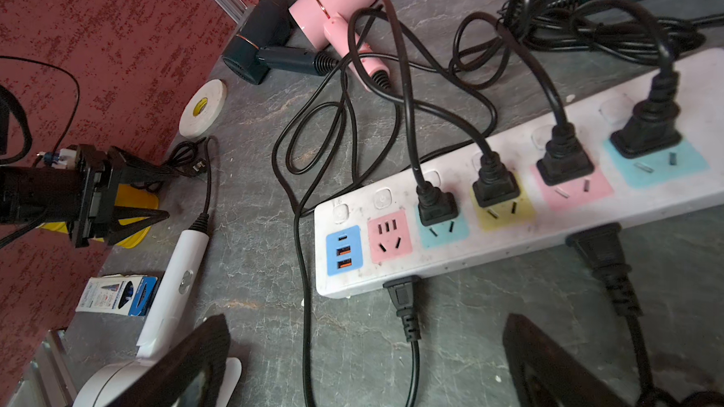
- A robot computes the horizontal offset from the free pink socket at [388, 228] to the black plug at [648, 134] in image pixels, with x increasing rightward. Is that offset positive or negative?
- Positive
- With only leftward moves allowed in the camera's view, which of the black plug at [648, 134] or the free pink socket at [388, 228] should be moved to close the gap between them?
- The black plug
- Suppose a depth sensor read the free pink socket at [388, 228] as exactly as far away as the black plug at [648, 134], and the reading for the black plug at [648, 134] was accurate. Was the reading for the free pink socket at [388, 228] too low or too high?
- Too low
